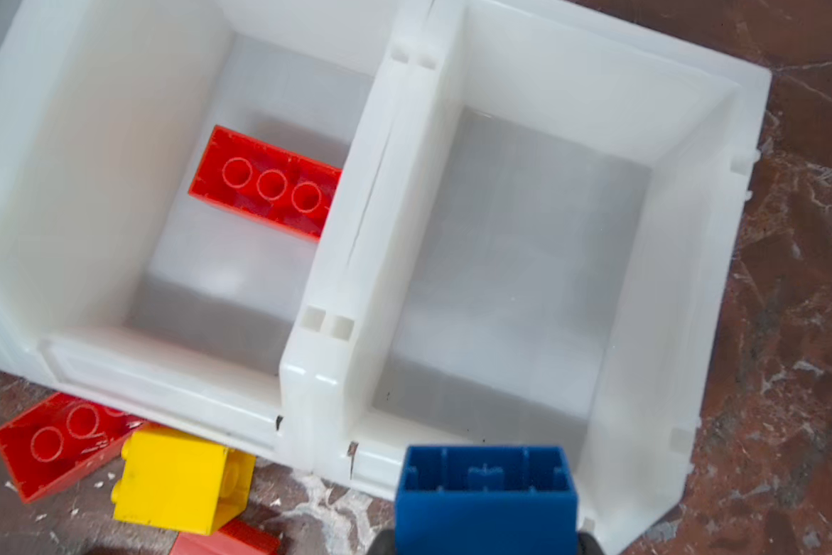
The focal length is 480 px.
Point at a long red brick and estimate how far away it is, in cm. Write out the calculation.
Location: (266, 188)
Opposite edges: (252, 219), (278, 147)
Apparent size = √((278 − 252)² + (219 − 147)²) = 77 px
True size ≈ 3.2 cm
Depth = focal length × true size ÷ apparent size = 480 × 3.2 ÷ 77 = 19.9 cm
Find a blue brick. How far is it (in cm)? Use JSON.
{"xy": [486, 514], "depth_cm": 8.1}
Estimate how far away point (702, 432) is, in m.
0.230
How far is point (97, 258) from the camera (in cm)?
19.7
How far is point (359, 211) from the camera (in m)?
0.157
